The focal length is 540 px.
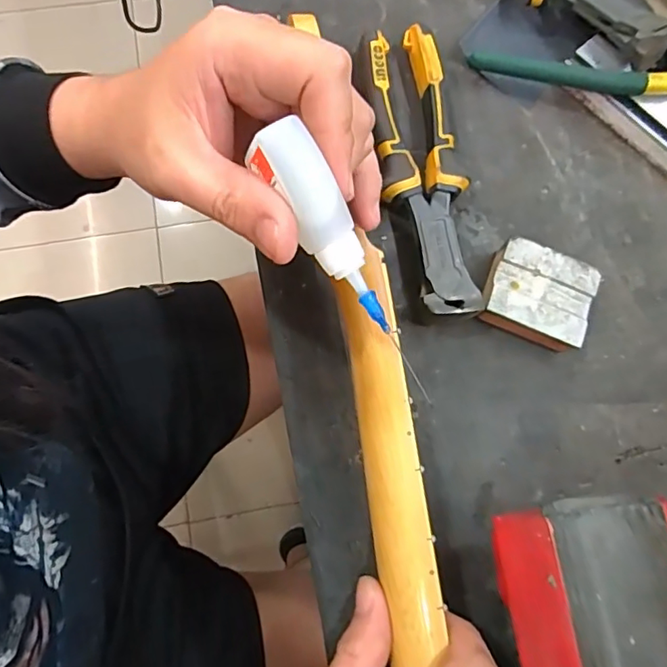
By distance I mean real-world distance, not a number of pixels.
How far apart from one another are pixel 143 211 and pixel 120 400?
0.769 m

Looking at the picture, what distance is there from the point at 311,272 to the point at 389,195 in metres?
0.069

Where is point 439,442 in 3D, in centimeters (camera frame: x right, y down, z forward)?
(6.3, 6.4, 33.0)

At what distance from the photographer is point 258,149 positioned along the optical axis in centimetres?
19.6

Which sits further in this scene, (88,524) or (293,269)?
(88,524)

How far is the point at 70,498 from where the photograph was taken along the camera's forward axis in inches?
15.33

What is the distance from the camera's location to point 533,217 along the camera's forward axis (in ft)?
1.192

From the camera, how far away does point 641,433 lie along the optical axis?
339 mm

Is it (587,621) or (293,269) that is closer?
(587,621)

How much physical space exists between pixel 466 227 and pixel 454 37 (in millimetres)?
153

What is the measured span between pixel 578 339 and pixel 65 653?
1.241 ft

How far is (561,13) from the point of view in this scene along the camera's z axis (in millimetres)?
392

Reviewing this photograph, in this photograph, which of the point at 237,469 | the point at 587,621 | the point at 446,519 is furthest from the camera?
the point at 237,469

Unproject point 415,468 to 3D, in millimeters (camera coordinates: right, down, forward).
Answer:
(38, 63, 261)

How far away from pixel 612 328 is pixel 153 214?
3.260ft

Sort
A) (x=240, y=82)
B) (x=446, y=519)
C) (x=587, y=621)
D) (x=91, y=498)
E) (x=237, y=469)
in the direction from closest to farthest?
(x=240, y=82) < (x=587, y=621) < (x=446, y=519) < (x=91, y=498) < (x=237, y=469)

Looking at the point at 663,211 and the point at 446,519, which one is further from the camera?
the point at 663,211

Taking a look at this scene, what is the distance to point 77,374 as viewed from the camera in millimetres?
452

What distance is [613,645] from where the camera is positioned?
247 mm

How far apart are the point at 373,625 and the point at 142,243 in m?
1.048

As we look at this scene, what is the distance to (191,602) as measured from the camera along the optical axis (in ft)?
1.621

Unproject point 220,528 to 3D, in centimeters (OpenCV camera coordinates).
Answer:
(-21.6, 36.6, 103.3)

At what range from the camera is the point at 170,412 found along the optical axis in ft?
1.550
